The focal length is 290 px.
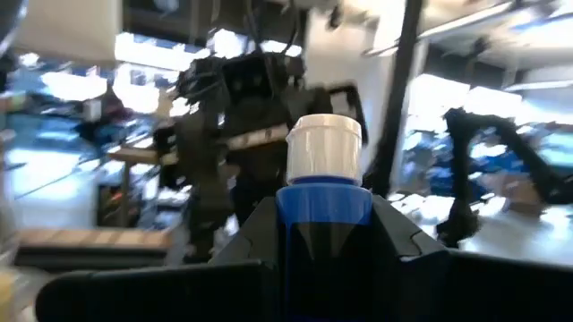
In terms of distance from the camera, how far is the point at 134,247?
58.6 cm

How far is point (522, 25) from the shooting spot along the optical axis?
3738 mm

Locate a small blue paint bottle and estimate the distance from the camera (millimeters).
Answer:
(323,210), 86 millimeters

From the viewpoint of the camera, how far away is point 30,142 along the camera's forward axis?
3498mm

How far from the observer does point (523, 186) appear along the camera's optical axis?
458.3cm

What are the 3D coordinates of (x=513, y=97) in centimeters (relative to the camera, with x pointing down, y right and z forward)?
(-111.9, 376.3, 479.6)

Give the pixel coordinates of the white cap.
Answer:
(324, 153)

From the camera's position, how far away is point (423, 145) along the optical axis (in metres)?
4.509

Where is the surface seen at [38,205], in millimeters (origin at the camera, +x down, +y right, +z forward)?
(376, -2264, 2601)

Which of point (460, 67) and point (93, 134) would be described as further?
point (460, 67)

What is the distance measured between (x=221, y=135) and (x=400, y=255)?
21.5 cm

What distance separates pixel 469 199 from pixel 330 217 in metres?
0.747

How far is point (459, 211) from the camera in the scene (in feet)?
2.305

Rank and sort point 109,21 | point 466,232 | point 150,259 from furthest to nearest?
point 466,232 → point 150,259 → point 109,21

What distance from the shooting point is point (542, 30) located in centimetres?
376.5

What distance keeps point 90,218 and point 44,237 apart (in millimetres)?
2222

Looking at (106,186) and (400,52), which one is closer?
(400,52)

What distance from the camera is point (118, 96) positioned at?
3717 millimetres

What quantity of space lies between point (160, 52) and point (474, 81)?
491.0 cm
